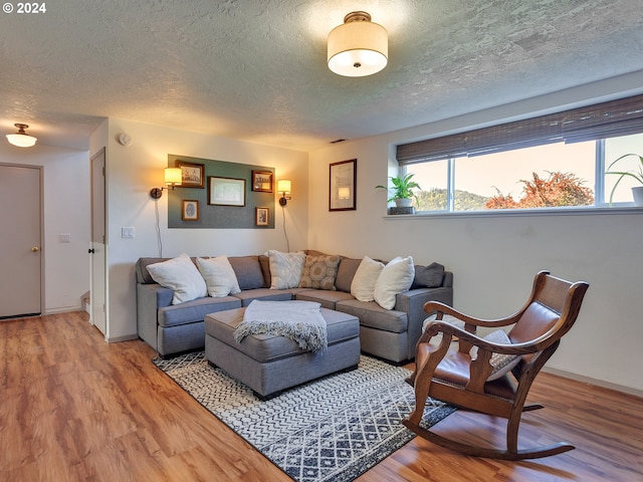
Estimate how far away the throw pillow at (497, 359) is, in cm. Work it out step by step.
Opposite edges: (471, 360), (507, 336)
Actual span ≈ 22.8 cm
Span in the image = √((507 − 471)² + (360 − 336)²) = 43 px
Focal length ≈ 360 px
Depth = focal length × actual span ÷ span in the image = 360 × 22.8 ÷ 43 = 190.9 cm
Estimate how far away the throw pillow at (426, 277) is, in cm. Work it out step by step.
Opposite edges: (414, 275), (444, 275)
Actual span ≈ 29.8 cm
Span in the image = 444 − 414 = 30 px
Depth = focal length × actual span ÷ span in the image = 360 × 29.8 ÷ 30 = 357.6 cm
